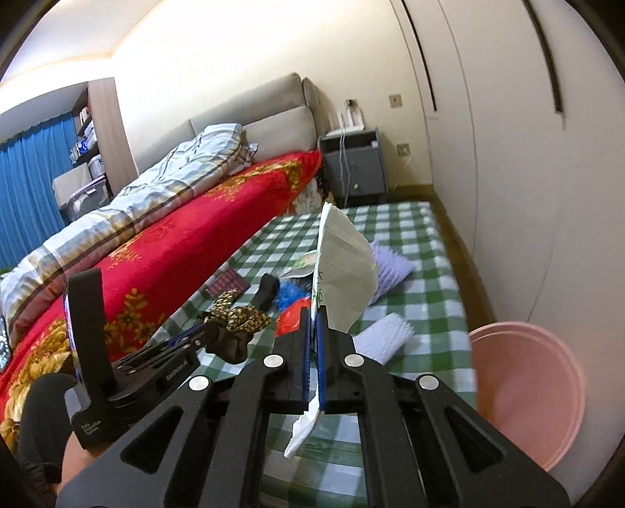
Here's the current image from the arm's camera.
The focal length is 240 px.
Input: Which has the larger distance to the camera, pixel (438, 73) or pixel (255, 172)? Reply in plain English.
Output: Pixel (255, 172) sits farther back.
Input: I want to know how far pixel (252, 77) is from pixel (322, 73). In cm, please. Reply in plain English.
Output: Close to 50.8 centimeters.
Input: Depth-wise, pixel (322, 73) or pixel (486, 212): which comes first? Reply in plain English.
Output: Pixel (486, 212) is closer to the camera.
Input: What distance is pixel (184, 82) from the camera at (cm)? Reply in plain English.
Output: Maybe 141.0 centimeters.
